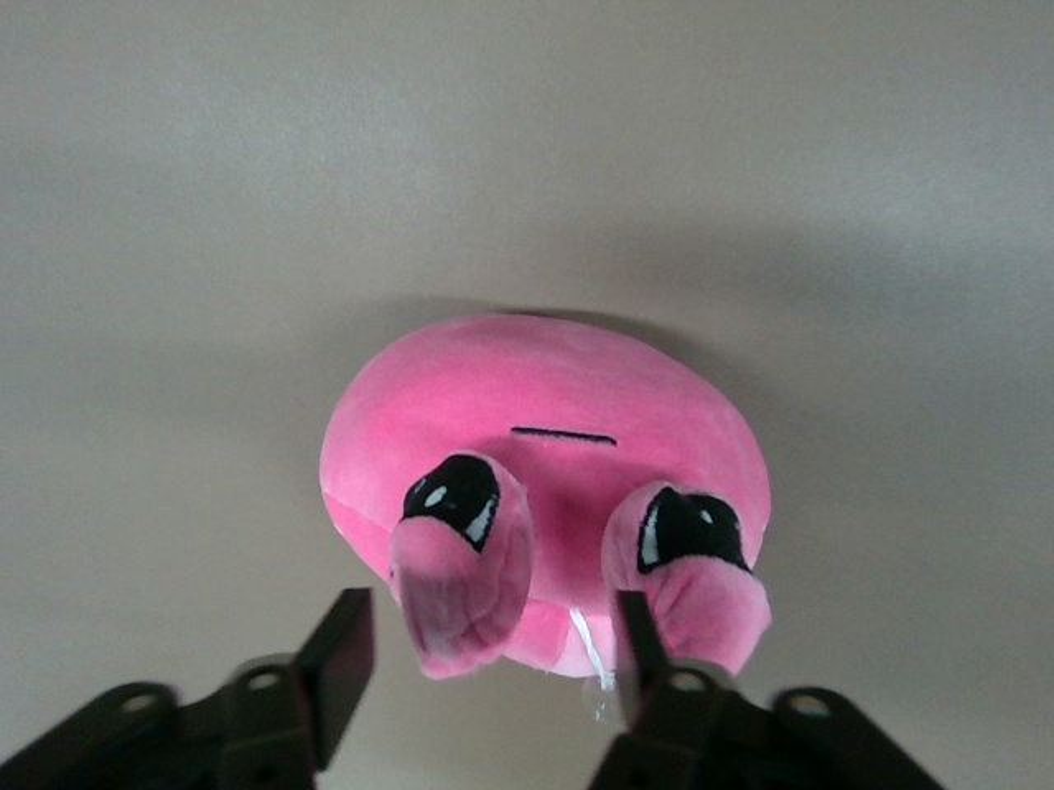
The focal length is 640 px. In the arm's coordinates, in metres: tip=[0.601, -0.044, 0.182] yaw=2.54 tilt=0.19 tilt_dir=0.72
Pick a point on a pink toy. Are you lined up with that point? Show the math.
Pink toy: at (544, 494)
Where the gripper would land: (492, 643)
Error right in the picture ≈ 0.013 m
Error up in the picture ≈ 0.025 m
Picture right, in the arm's axes = (cos(yaw), sin(yaw)) = (cos(2.54), sin(2.54)) = (-0.824, 0.566)
Picture up, in the arm's axes = (-sin(yaw), cos(yaw)) = (-0.566, -0.824)
Move = error right · picture right + error up · picture up = 0.013 · (-0.824, 0.566) + 0.025 · (-0.566, -0.824) = (-0.025, -0.013) m
New position = tip + move = (0.601, -0.044) + (-0.025, -0.013) = (0.576, -0.057) m
Distance to move = √((-0.025)² + (-0.013)²) = 0.028 m
Lined up (within 0.02 m)? 0.028 ≥ 0.02, so no
